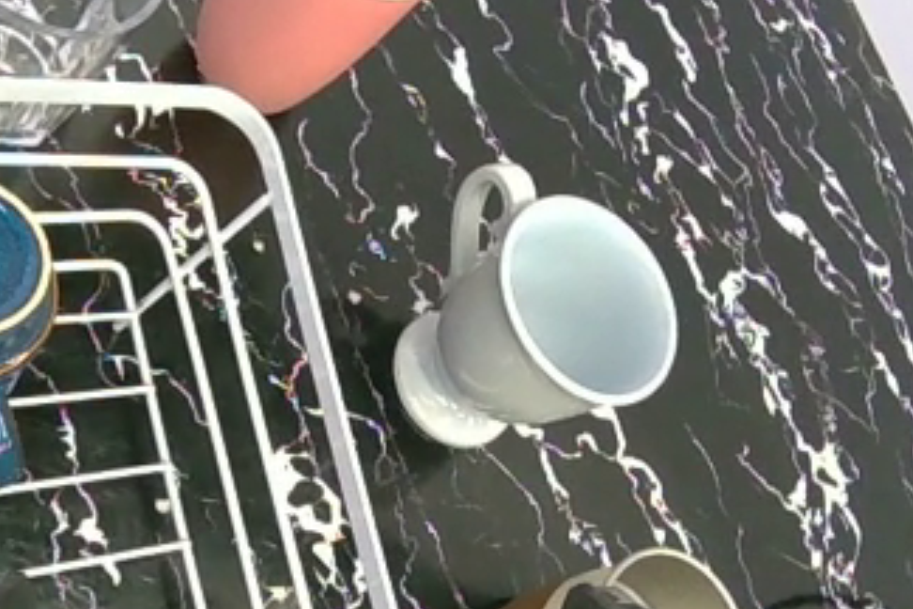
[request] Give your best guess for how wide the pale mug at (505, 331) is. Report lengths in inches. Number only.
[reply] 3.6
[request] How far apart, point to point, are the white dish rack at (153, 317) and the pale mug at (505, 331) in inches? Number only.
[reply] 5.5
